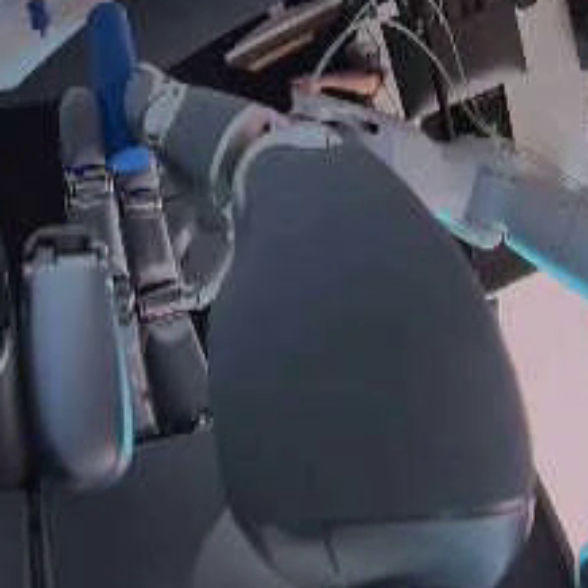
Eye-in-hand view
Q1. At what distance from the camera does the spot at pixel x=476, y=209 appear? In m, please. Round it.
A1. 0.46 meters

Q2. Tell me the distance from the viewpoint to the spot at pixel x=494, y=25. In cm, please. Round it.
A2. 125 centimeters

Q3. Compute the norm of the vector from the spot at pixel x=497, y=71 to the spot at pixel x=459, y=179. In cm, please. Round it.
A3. 125 centimeters

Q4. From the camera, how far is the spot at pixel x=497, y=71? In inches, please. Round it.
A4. 52 inches

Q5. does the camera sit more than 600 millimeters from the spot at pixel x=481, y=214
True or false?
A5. false

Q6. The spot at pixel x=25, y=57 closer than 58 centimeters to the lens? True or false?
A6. true

